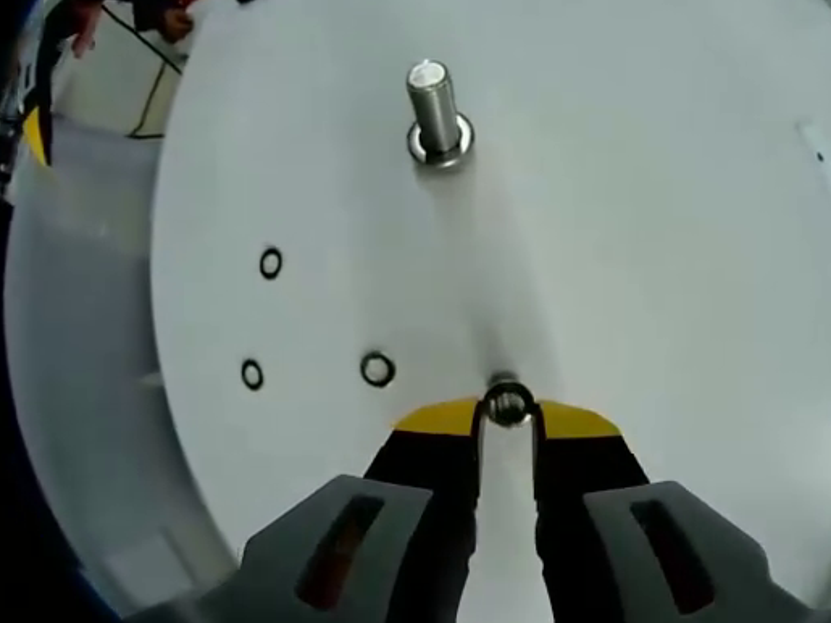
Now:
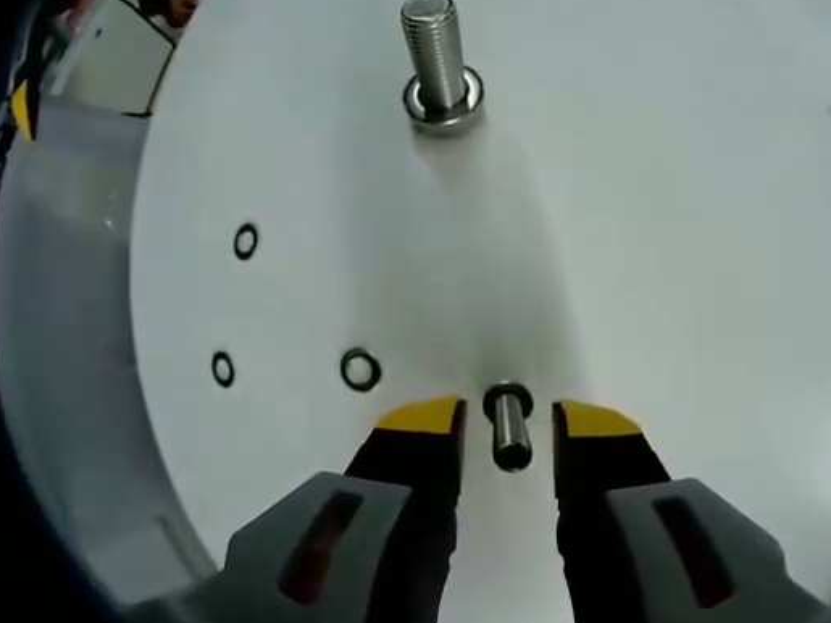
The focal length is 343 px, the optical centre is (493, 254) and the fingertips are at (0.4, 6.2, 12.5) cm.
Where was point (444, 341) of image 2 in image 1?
[447, 343]
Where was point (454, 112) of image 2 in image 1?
[450, 154]
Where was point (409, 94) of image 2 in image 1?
[411, 137]
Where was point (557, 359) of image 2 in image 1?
[548, 360]
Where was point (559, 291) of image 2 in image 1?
[543, 302]
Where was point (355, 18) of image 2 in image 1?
[356, 55]
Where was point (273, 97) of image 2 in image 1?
[284, 130]
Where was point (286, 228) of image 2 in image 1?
[305, 249]
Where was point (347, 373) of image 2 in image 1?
[366, 372]
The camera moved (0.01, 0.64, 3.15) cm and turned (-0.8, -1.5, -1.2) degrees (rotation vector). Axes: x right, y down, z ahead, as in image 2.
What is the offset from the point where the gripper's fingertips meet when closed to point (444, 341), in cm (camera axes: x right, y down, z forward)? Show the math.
In image 1: (447, 343)
Lens distortion: small
With the camera's turn undone = (447, 343) rotated by (0.8, 1.5, 1.2) degrees = (454, 337)
Disparity in x = 454 - 444 = 10 px
Pixels from centre = 454 - 493 = -39 px
Depth = (focal length * move right - pixels from centre * move ahead) / disparity = (343 * 0.01 - (-39) * 3.15) / 10 = (3.43 - (-122.85)) / 10 = 126.28 / 10 = 12.6 cm
Right of the camera = (x - centre x) * depth / focal length = (444 - 493) * 12.6 / 343 = -1.8 cm
Down from the camera = (y - centre y) * depth / focal length = (341 - 254) * 12.6 / 343 = 3.2 cm
Offset = (right, down, depth) - fingertips = (-1.8, 3.2, 12.6) - (0.4, 6.2, 12.5) = (-2.2, -3.0, 0.1) cm
Would closing now pinch that exact spot? no
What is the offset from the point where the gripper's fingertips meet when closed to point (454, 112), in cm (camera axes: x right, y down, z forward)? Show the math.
In image 1: (450, 154)
Lens distortion: too large to triangulate
Estimated depth: about 13.5 cm
Right of the camera: about -1.6 cm
Down from the camera: about -6.0 cm
Offset = (right, down, depth) - fingertips = (-1.6, -6.0, 13.5) - (0.4, 6.2, 12.5) = (-2.0, -12.2, 1.0) cm
Would closing now pinch that exact spot? no
